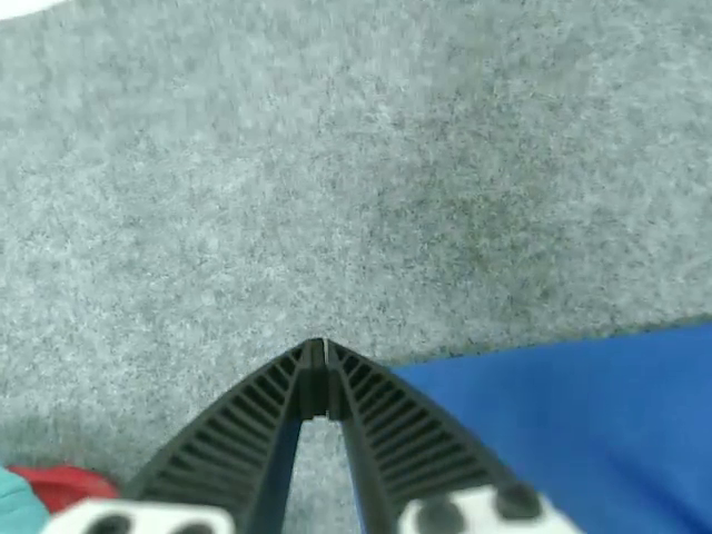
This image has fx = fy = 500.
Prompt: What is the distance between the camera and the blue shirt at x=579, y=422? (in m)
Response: About 0.205 metres.

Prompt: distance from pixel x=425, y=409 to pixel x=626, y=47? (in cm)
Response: They're about 21.4 centimetres apart.

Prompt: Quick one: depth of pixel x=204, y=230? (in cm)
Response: Looks like 23.5 centimetres.

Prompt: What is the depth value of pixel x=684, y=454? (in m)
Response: 0.200 metres, roughly.

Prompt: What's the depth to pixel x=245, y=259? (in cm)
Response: Looks like 23.2 centimetres.

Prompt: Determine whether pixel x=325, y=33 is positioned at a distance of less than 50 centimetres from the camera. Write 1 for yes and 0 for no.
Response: 1

